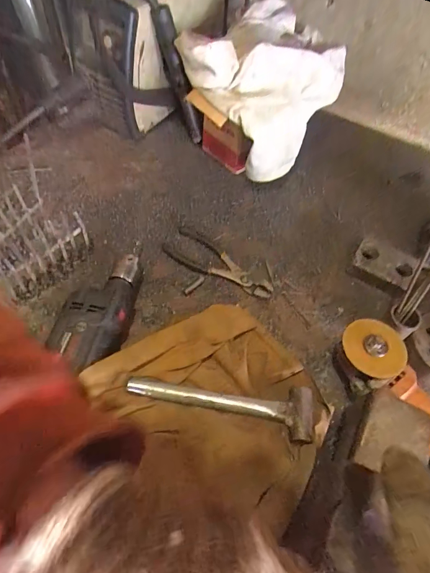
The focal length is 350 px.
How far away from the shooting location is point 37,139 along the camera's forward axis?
0.642 m

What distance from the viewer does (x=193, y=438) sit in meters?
0.429

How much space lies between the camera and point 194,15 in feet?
2.097

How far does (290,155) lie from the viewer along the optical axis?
0.641 m

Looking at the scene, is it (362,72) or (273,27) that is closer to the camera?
(273,27)

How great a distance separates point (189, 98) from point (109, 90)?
0.467 feet

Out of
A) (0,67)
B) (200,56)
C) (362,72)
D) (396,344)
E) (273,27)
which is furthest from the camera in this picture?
(0,67)

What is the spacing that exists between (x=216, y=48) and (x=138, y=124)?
222 mm

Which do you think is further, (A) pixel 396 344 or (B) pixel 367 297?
(B) pixel 367 297

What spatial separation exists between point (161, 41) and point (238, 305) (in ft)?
1.416

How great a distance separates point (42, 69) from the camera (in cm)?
94.4

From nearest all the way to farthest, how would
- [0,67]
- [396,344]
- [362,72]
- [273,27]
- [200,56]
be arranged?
[396,344] → [200,56] → [273,27] → [362,72] → [0,67]

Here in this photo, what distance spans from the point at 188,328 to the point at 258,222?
261 mm

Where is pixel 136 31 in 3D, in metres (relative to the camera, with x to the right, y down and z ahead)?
(-0.112, -0.359, 0.511)

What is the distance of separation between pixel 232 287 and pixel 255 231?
4.85 inches

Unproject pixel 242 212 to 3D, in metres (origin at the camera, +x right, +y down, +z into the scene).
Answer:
(0.050, -0.134, 0.649)

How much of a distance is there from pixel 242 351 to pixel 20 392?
1.176 feet

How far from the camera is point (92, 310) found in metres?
0.463

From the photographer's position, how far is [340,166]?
68.3cm

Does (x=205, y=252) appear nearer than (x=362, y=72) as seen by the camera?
Yes

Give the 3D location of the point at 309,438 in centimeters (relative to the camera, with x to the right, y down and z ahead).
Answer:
(11.6, 18.8, 42.5)

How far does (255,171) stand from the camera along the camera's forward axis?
0.627 m

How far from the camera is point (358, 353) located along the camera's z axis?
0.438m
